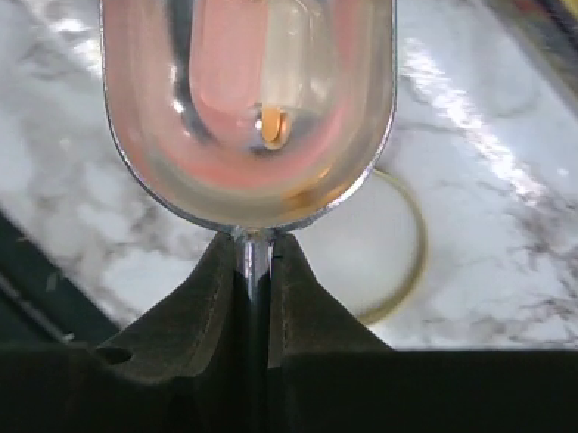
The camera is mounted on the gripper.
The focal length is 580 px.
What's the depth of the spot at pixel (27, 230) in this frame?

The camera is 0.290 meters from the spot at pixel (27, 230).

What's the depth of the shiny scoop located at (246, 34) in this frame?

The camera is 0.106 meters from the shiny scoop located at (246, 34).

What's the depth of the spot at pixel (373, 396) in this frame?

The camera is 0.034 meters from the spot at pixel (373, 396).

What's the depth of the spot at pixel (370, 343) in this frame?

The camera is 0.082 meters from the spot at pixel (370, 343).

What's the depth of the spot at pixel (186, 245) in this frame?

The camera is 0.291 meters from the spot at pixel (186, 245).

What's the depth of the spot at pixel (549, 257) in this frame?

The camera is 0.289 meters from the spot at pixel (549, 257).

